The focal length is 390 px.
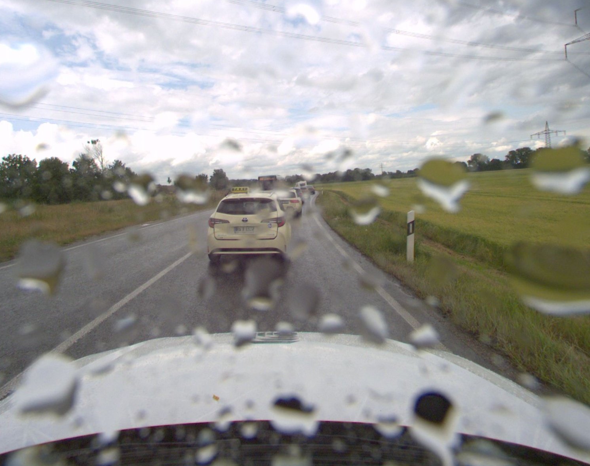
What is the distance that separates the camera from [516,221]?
1711cm

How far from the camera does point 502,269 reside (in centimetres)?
1061

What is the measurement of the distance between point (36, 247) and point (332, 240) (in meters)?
8.73

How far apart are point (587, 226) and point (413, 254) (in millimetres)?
10983

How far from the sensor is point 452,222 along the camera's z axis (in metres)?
16.9

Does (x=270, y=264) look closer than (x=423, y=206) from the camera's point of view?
Yes

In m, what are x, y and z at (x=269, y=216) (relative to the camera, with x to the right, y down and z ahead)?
(-0.53, -0.33, 7.32)

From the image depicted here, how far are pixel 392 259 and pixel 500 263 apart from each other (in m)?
4.95

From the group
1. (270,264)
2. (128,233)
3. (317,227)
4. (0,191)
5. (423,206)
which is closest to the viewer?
(270,264)

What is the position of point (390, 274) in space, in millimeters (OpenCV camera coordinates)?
(1745, 732, 7646)

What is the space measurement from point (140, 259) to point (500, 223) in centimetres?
1443

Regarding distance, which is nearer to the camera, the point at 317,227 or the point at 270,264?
the point at 270,264

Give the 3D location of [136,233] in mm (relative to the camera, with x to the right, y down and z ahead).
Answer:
(-5799, -13, 13589)

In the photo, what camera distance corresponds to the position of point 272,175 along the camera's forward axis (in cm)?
5040

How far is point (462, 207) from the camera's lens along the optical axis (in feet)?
85.7

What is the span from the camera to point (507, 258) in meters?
11.0

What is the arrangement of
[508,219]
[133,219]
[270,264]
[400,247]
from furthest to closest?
[133,219] → [508,219] → [400,247] → [270,264]

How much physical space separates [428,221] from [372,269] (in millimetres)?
10544

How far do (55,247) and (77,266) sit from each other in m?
3.85

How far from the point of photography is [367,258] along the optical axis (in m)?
8.32

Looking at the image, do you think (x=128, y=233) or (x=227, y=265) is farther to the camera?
(x=128, y=233)

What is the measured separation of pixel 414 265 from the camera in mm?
7009

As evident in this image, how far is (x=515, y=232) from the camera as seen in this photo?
45.4 feet
